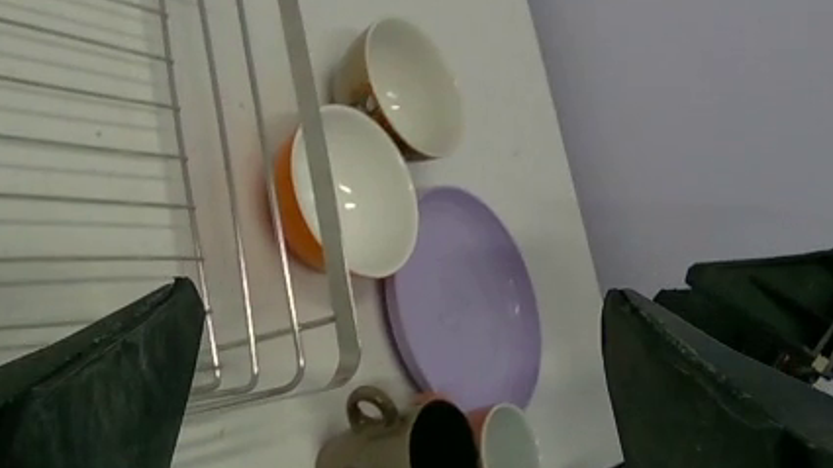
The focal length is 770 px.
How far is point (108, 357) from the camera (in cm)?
10.7
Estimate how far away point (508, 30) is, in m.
0.892
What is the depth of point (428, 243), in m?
0.629
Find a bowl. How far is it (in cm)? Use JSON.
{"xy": [377, 198], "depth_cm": 55.2}
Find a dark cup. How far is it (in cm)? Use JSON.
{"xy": [406, 463], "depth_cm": 41.6}
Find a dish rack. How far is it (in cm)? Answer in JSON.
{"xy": [59, 75], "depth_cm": 41.3}
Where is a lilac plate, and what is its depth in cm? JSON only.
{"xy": [463, 316], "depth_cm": 64.5}
